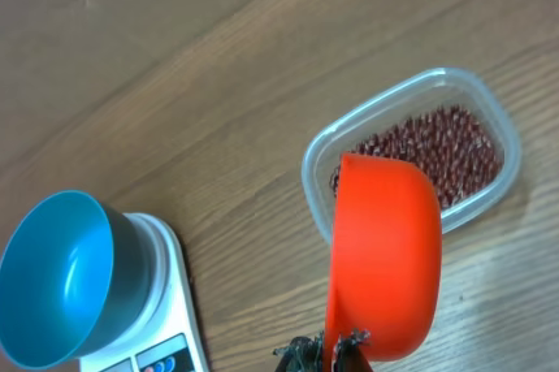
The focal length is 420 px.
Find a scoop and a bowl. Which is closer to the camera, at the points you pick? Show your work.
Scoop: at (382, 293), depth ≈ 10.3 cm
Bowl: at (73, 273), depth ≈ 46.8 cm
Comparison: 10.3 < 46.8
Closer to the camera: scoop
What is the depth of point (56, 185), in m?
0.60
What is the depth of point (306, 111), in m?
0.46
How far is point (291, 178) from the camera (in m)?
0.44
